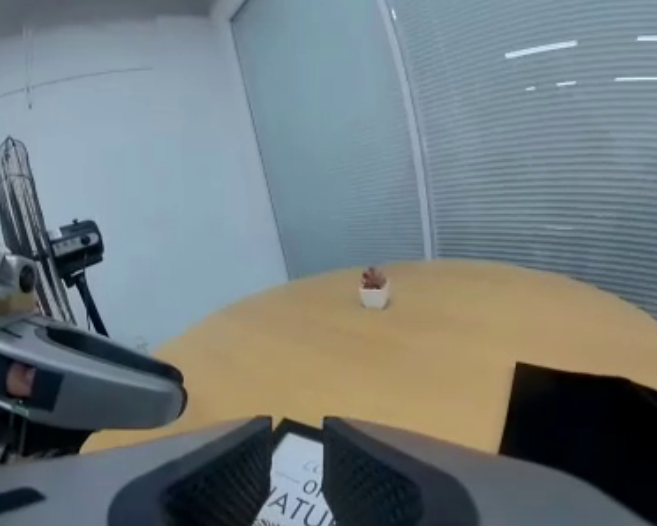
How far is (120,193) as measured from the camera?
52.74 inches

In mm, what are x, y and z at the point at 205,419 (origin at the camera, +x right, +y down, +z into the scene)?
(-163, 213, 303)

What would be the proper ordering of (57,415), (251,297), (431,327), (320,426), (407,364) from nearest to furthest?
1. (57,415)
2. (320,426)
3. (407,364)
4. (431,327)
5. (251,297)

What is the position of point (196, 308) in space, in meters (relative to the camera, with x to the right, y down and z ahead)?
(-0.898, 0.304, 1.672)

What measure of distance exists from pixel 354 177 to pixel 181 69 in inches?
59.56

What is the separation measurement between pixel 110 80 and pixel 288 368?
2.085 meters

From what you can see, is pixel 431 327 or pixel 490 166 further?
pixel 490 166

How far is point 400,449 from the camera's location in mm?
72

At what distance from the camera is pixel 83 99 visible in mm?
1132

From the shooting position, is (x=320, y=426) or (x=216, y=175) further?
(x=216, y=175)

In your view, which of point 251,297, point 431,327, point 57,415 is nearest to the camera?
point 57,415

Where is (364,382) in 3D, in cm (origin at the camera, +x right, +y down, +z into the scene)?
(5.2, 16.3, 34.7)

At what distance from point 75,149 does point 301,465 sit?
6.448 ft

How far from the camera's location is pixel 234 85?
1.700 metres

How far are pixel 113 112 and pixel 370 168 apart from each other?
1622 millimetres

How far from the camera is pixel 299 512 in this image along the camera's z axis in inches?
6.87

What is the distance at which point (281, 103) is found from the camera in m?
1.478

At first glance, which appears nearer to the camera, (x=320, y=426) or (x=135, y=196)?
(x=320, y=426)

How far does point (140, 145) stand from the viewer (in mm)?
1395

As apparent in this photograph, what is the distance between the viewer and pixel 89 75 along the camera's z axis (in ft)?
3.696

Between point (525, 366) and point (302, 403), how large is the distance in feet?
0.976

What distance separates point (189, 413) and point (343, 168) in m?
1.263

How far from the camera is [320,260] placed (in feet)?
5.548
